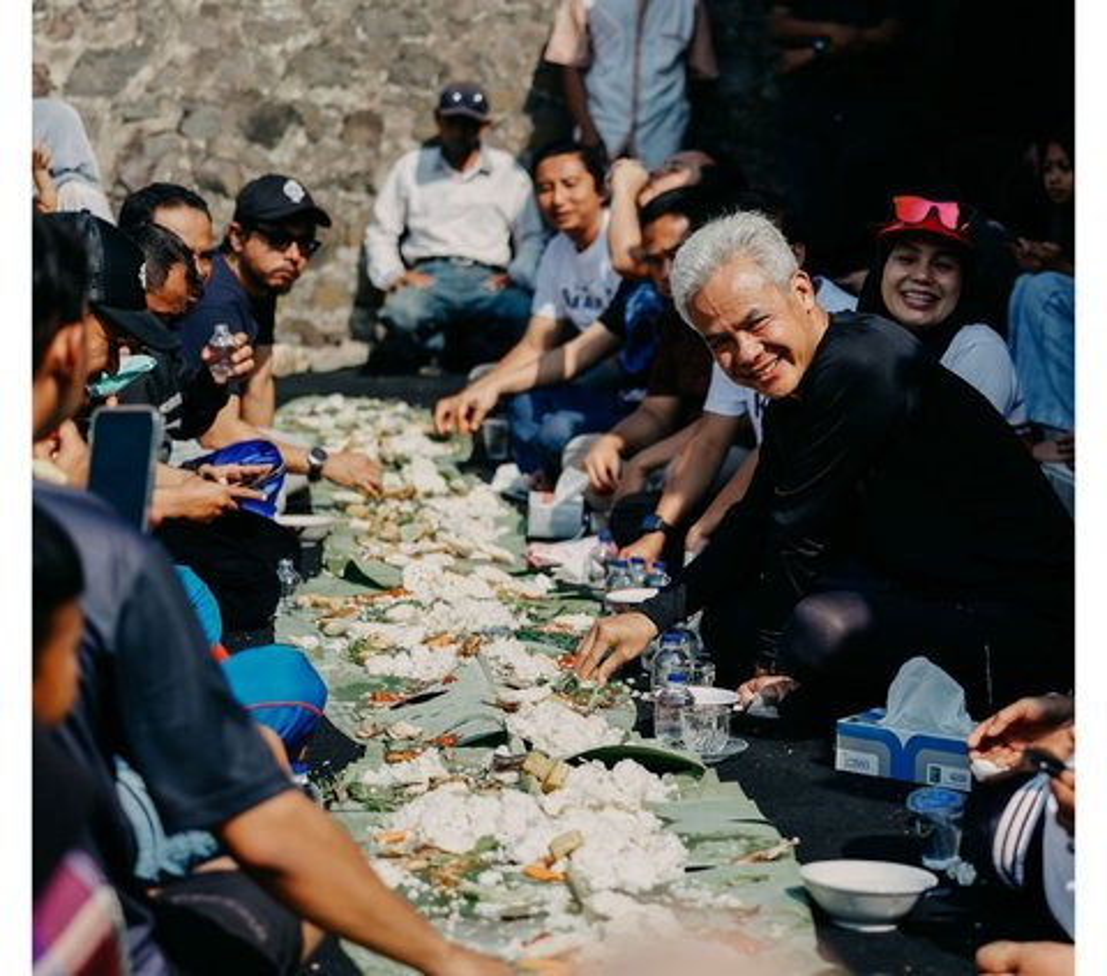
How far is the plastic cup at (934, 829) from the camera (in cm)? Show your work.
Edge pixels: (936, 786), (936, 872)
Actual span: about 18.5 cm
Apparent span = 872 - 786 = 86 px
Focal length: about 1870 px
Depth = focal length * actual span / apparent span = 1870 * 18.5 / 86 = 402.3 cm
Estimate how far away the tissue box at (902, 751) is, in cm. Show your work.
Edge pixels: (834, 738), (968, 759)
Actual span: about 33.9 cm
Apparent span = sqrt((968 - 834)^2 + (759 - 738)^2) = 136 px
Depth = focal length * actual span / apparent span = 1870 * 33.9 / 136 = 466.1 cm
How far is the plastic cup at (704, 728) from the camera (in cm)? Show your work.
Edge pixels: (710, 704), (710, 760)
Actual span: about 14.4 cm
Apparent span = 760 - 704 = 56 px
Depth = focal length * actual span / apparent span = 1870 * 14.4 / 56 = 480.9 cm
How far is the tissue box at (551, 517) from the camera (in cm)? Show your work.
Edge pixels: (526, 516), (583, 516)
Actual span: about 23.0 cm
Apparent span = 583 - 526 = 57 px
Depth = focal length * actual span / apparent span = 1870 * 23.0 / 57 = 754.6 cm
